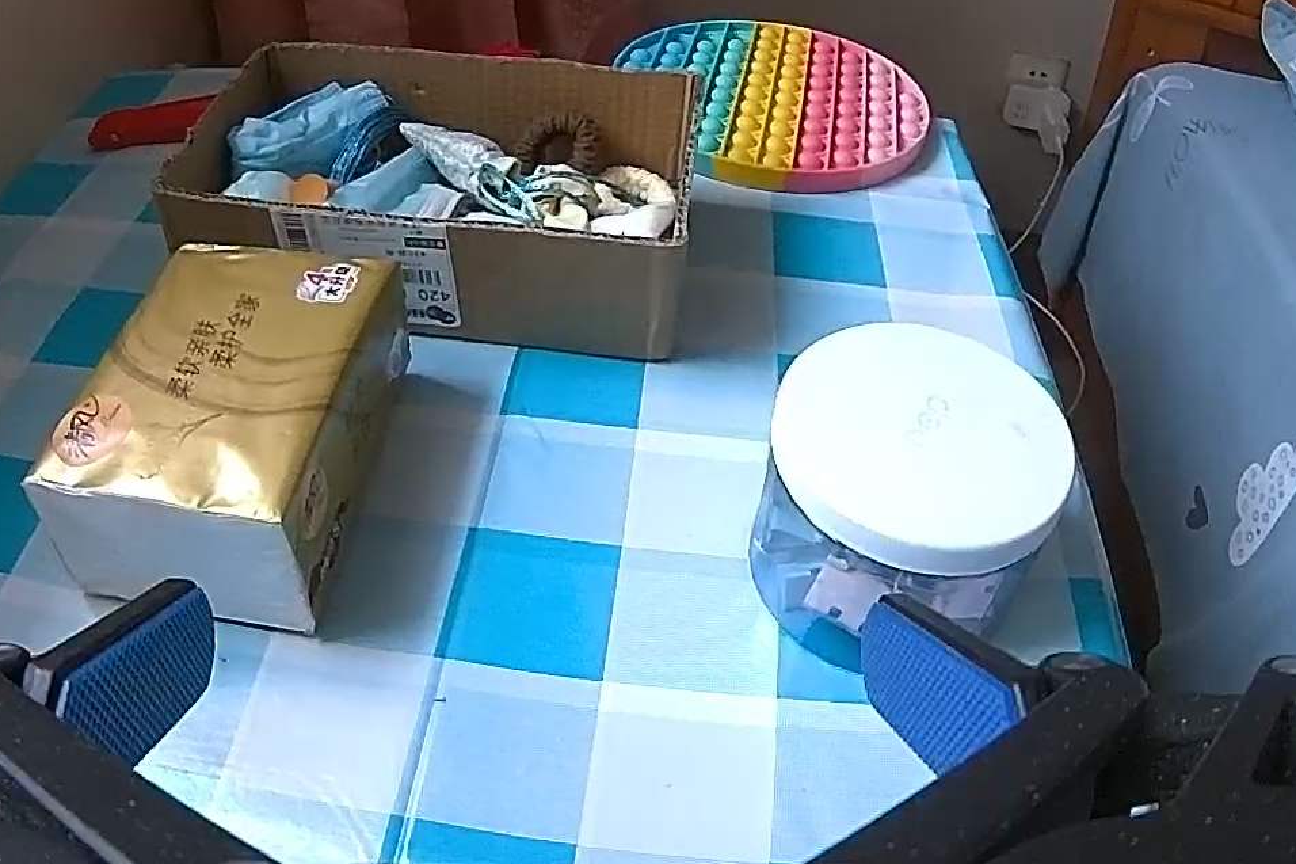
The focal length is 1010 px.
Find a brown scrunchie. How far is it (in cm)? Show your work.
Pixel: (564, 139)
Endpoints: (518, 142), (602, 141)
Size in the image = sqrt((602 - 518)^2 + (142 - 141)^2) = 84 px
True size ≈ 4.2 cm
Distance = focal length * true size / size in the image = 1010 * 4.2 / 84 = 50.5 cm
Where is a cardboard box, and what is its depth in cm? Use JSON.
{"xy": [475, 280], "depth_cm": 40.9}
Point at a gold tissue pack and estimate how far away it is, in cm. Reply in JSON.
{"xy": [210, 450], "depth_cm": 30.3}
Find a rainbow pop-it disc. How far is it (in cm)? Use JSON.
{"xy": [797, 107], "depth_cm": 57.8}
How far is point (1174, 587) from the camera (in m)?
0.775
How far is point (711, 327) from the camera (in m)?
0.444
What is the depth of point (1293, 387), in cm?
63.4
